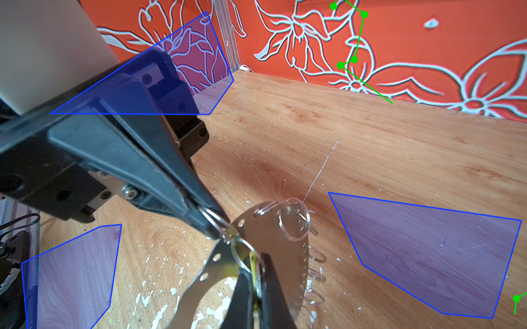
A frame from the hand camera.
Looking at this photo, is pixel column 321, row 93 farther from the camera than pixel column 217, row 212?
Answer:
yes
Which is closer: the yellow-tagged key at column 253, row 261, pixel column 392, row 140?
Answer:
The yellow-tagged key at column 253, row 261 is the nearer one.
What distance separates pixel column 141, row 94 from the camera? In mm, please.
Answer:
93 mm or so.
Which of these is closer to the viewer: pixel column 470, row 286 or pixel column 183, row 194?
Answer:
That would be pixel column 183, row 194.
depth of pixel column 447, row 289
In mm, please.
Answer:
Somewhere near 193 mm.
